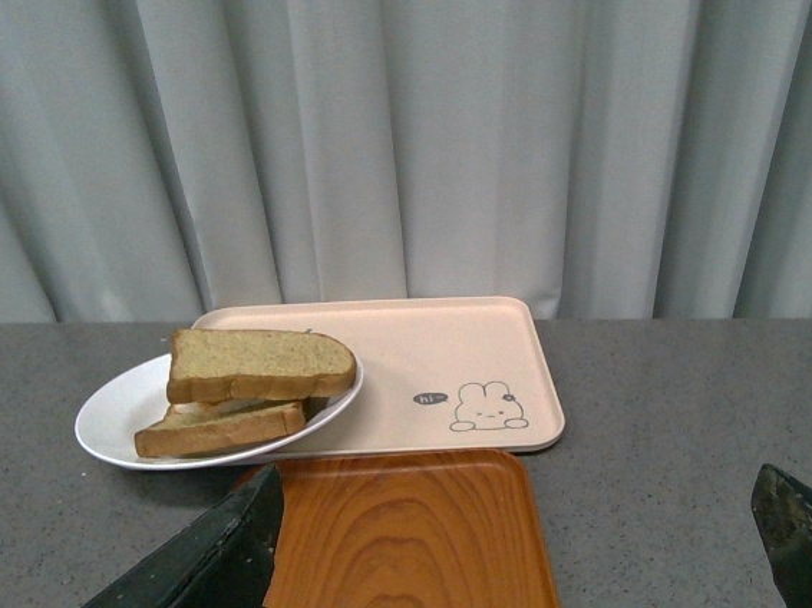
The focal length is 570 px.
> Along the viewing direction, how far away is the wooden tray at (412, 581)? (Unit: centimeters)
36.3 cm
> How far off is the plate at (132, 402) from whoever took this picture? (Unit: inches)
19.6 in
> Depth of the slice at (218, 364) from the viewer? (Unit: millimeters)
436 mm
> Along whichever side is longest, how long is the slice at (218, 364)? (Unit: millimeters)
137 mm
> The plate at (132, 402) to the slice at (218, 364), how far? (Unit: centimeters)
12.5 cm
